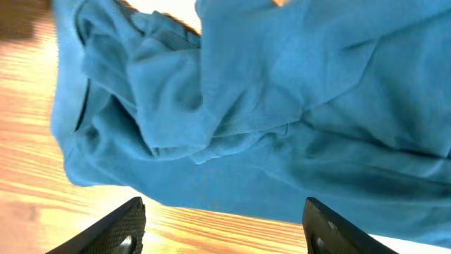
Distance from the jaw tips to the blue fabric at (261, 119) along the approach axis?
124 mm in the pointing direction.

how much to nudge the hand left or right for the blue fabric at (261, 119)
Roughly 33 mm to the right.

